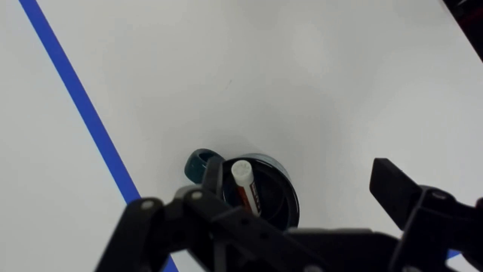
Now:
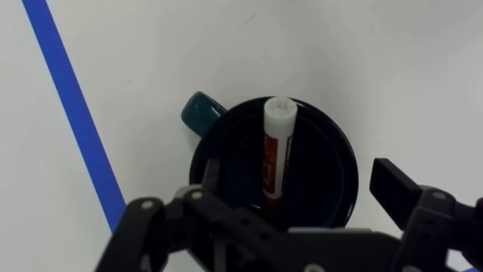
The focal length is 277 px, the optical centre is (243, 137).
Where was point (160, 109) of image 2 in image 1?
[170, 155]
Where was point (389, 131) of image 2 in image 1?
[337, 156]
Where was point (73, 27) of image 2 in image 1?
[102, 102]
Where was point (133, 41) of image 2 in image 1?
[145, 108]
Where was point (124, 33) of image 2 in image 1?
[138, 103]
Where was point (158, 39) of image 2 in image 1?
[163, 104]
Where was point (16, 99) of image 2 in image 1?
[70, 158]
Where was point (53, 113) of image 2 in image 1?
[96, 165]
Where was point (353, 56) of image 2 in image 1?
[305, 102]
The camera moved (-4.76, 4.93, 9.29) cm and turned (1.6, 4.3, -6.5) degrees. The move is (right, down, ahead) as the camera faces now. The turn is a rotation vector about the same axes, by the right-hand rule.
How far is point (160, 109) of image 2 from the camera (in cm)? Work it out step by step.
Same point in image 1: (170, 155)
Lens distortion: small
Without the rotation = (170, 155) rotated by (-1.6, -4.3, 6.5) degrees = (145, 153)
Parallax in y = 153 - 109 = 44 px
Pixels from centre = 153 - 137 = 16 px
Depth = (focal length * move down - pixels from centre * move ahead) / parallax = (277 * 4.93 - 16 * 9.29) / 44 = (1365.61 - 148.64) / 44 = 1216.97 / 44 = 27.7 cm
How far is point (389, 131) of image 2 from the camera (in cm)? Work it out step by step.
Same point in image 1: (337, 156)
Lens distortion: small
Without the rotation = (337, 156) rotated by (-1.6, -4.3, 6.5) degrees = (312, 172)
Parallax in x = 312 - 389 = -77 px
Pixels from centre = 312 - 243 = 69 px
Depth = (focal length * move right - pixels from centre * move ahead) / parallax = (277 * (-4.76) - 69 * 9.29) / (-77) = (-1318.52 - 641.01) / (-77) = -1959.53 / (-77) = 25.4 cm
